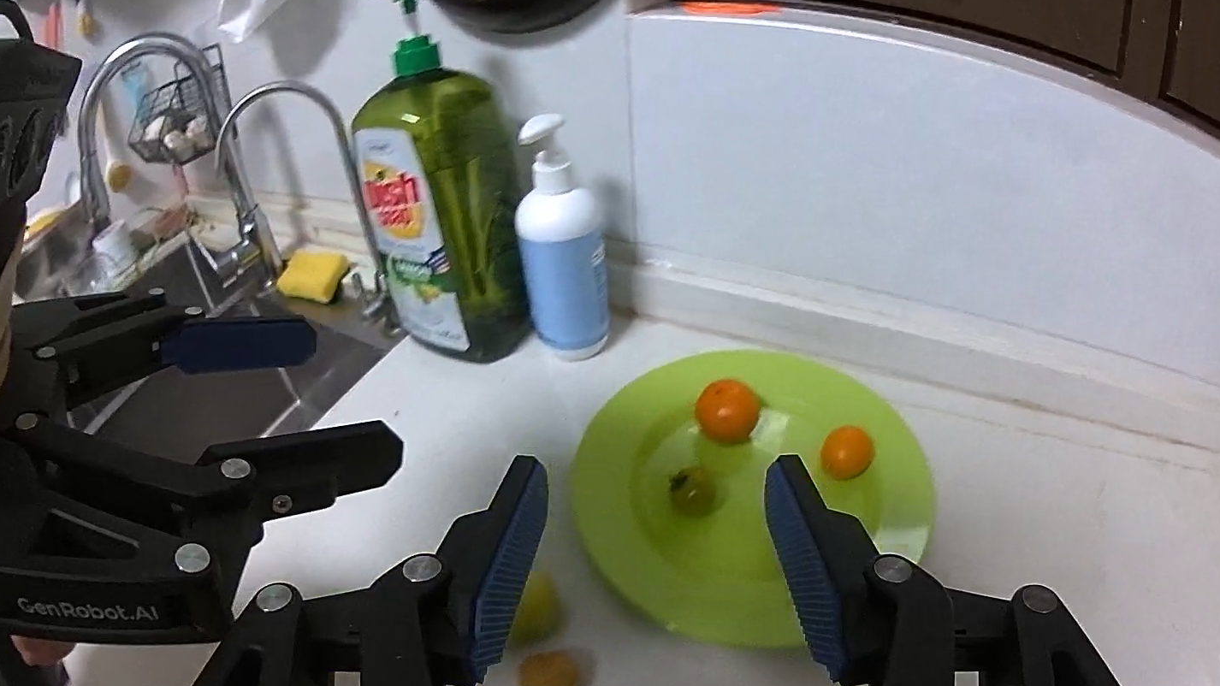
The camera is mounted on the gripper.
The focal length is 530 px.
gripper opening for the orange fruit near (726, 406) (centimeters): 3.9
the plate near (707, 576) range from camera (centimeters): 26.1
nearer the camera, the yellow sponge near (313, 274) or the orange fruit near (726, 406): orange fruit
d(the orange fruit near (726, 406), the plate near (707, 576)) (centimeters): 10.6
